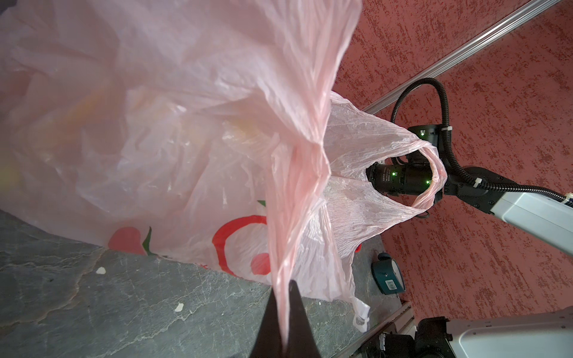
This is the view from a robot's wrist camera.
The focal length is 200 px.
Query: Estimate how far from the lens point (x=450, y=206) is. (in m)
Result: 0.681m
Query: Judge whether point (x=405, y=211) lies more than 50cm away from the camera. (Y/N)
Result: N
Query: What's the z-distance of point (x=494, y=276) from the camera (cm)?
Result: 58.3cm
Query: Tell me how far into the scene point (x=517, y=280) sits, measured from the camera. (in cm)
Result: 55.3cm
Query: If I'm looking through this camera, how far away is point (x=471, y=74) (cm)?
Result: 71.7cm
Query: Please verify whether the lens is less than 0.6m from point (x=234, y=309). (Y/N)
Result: Y
